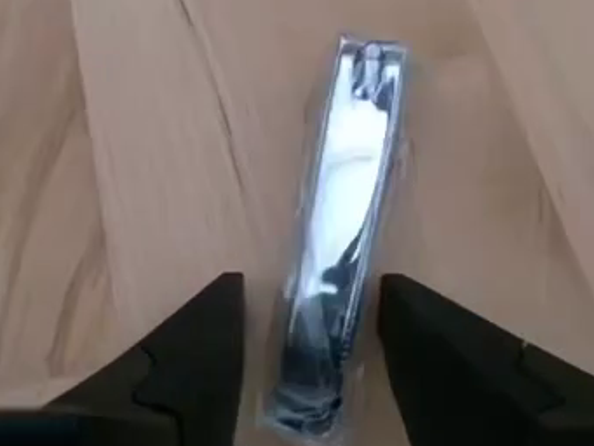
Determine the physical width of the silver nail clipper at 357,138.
0.012 metres
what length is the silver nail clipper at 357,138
0.071 metres
